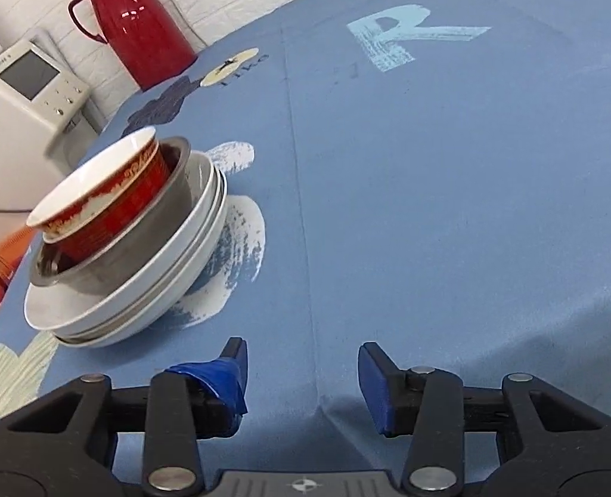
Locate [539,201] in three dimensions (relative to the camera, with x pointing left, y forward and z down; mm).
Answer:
(-121, 206, -24)

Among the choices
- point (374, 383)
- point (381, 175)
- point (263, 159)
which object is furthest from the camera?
point (263, 159)

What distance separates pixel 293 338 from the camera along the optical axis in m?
0.22

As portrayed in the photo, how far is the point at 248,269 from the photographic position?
0.28 metres

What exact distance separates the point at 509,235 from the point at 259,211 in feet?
0.58

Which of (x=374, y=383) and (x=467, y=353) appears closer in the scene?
(x=374, y=383)

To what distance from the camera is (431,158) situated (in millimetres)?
269

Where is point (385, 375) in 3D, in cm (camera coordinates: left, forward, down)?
(-2.0, 10.5, 3.1)

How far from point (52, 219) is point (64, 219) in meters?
0.01

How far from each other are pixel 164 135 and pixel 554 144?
0.48m

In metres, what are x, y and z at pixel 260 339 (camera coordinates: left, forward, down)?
(0.024, 0.234, 0.048)

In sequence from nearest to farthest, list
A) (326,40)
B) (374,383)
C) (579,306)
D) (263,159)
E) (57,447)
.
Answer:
(57,447), (374,383), (579,306), (263,159), (326,40)

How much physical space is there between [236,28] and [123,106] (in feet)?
0.98

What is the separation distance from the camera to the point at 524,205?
21.0 centimetres

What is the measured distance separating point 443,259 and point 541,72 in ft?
0.60

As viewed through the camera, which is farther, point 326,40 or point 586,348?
point 326,40

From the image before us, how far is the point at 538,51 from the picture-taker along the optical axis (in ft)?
0.98

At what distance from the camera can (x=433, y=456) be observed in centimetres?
6.3

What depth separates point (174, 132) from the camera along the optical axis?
54.1 cm

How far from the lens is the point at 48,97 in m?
0.77

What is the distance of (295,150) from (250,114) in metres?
0.13

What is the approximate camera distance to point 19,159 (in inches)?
30.27

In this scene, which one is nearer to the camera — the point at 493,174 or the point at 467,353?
the point at 467,353
